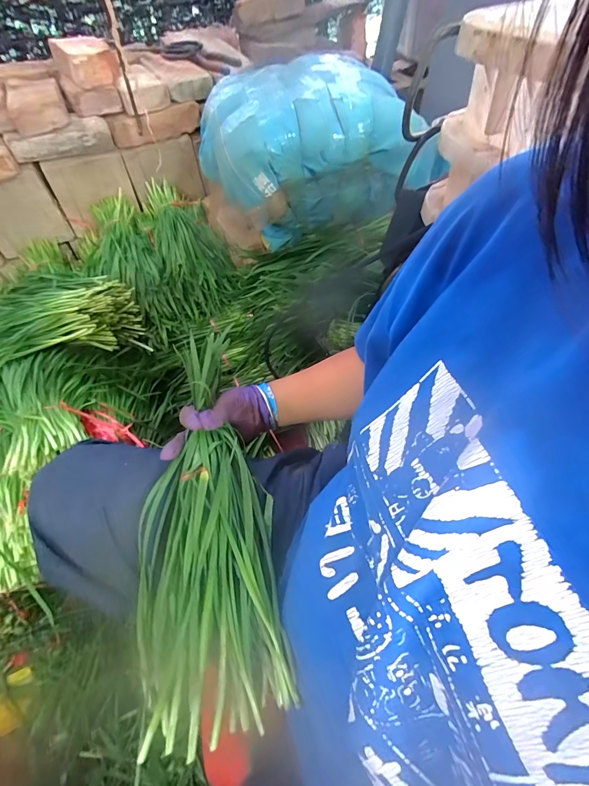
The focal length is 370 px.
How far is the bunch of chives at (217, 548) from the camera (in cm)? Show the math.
Endpoints: (215, 333), (215, 750)
True size ≈ 43.3 cm
Size in pixels = 750 - 333 = 417 px
Distance = focal length × true size / size in pixels = 370 × 43.3 / 417 = 38.4 cm
